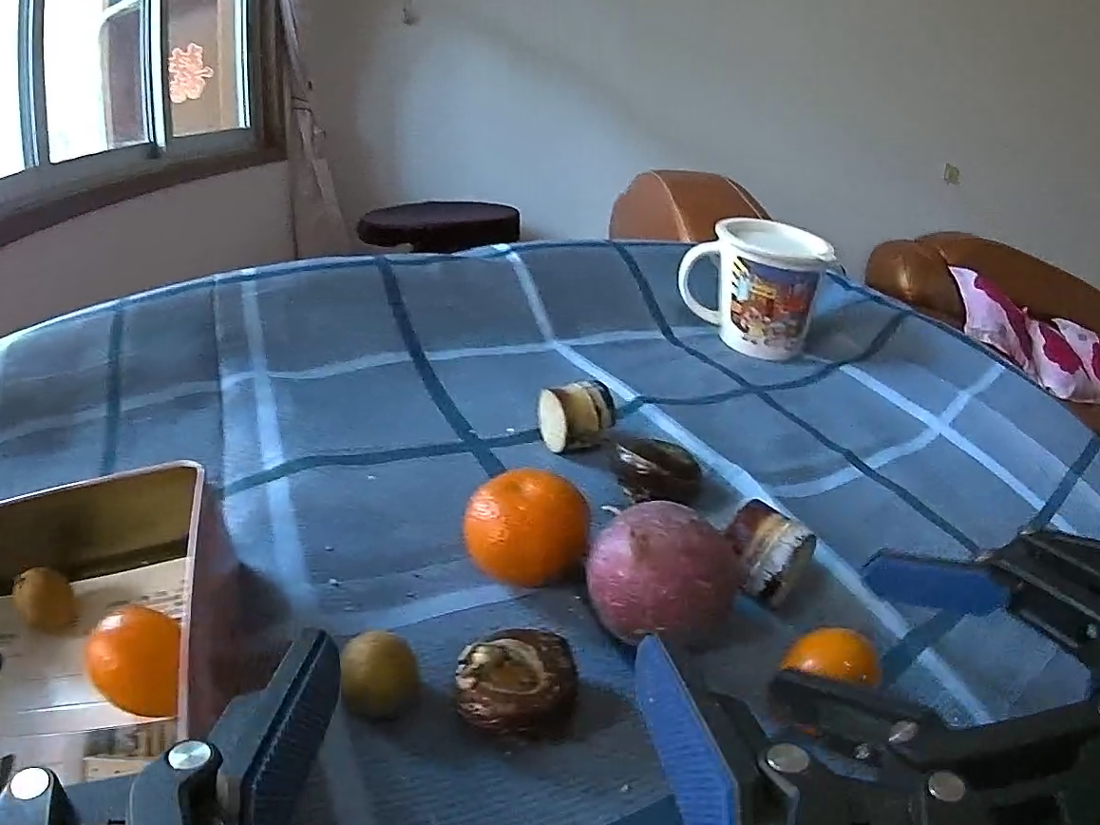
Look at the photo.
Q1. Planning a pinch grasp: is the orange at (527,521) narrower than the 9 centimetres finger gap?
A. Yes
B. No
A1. A

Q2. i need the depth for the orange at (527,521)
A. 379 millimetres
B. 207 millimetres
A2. B

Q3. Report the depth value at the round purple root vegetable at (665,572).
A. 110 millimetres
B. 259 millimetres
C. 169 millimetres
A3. C

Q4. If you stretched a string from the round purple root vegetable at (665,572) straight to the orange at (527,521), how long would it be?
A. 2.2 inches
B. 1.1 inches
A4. A

